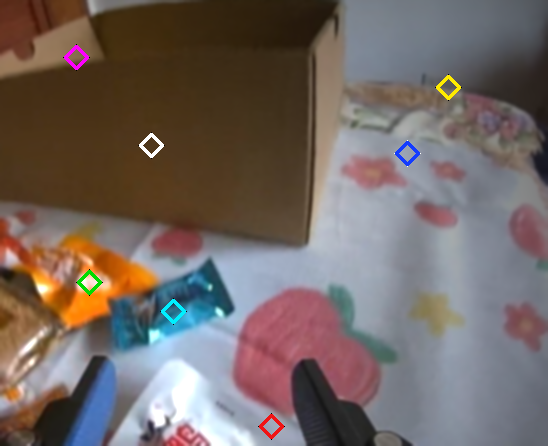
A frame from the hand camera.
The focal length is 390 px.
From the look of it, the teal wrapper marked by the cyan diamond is 18.6 cm from the camera.
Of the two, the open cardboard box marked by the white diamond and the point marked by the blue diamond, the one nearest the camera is the open cardboard box marked by the white diamond.
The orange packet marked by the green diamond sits 19.4 cm from the camera.
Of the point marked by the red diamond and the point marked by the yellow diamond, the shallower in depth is the point marked by the red diamond.
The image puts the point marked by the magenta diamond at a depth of 37.7 cm.
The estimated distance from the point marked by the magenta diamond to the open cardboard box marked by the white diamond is 26.8 cm.
